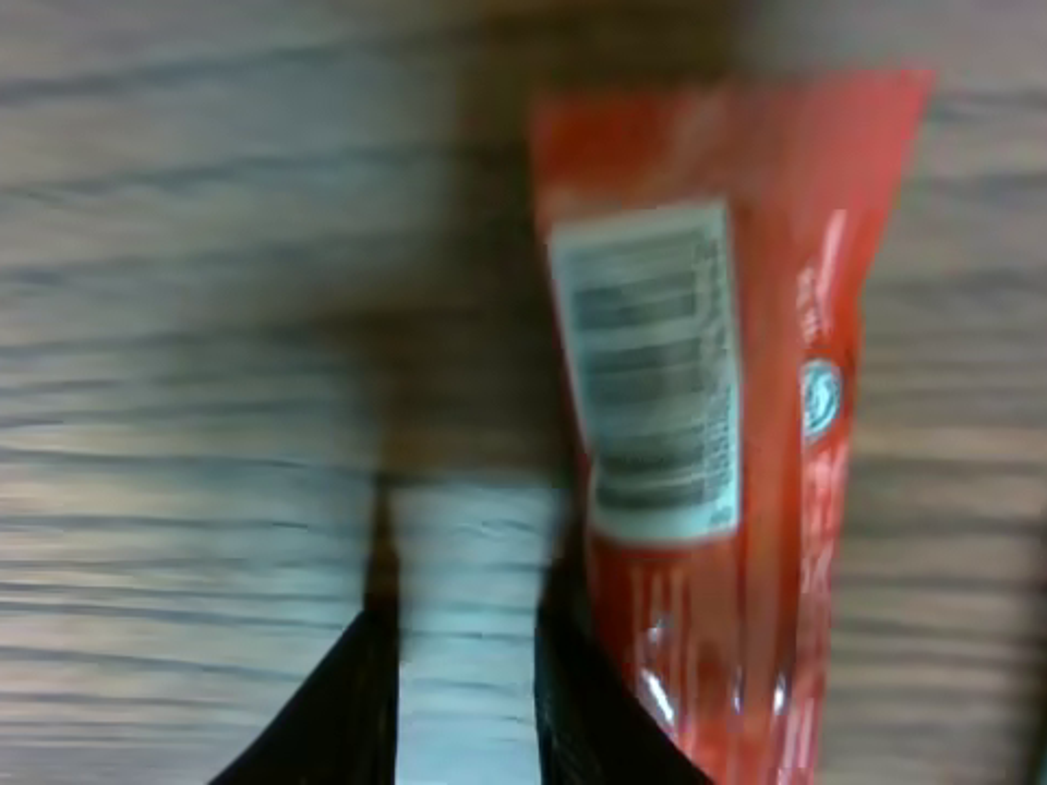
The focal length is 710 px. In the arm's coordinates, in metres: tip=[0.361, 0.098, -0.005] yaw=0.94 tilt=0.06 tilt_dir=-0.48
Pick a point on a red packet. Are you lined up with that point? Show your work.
Red packet: at (723, 393)
Going straight down, the gripper lands at: (473, 642)
Gap right in the image ≈ 0.025 m
Gap up in the image ≈ 0.042 m
Image right, in the arm's axes = (cos(yaw), sin(yaw)) = (cos(0.94), sin(0.94)) = (0.590, 0.808)
Image up, in the arm's axes = (-sin(yaw), cos(yaw)) = (-0.808, 0.590)
Move = gap right × image right + gap up × image up = 0.025 × (0.590, 0.808) + 0.042 × (-0.808, 0.590) = (-0.019, 0.045) m
Target = tip + move = (0.361, 0.098) + (-0.019, 0.045) = (0.342, 0.143) m
Length of the move = √((-0.019)² + 0.045²) = 0.049 m
Lined up (within 0.02 m)? 0.049 ≥ 0.02, so no
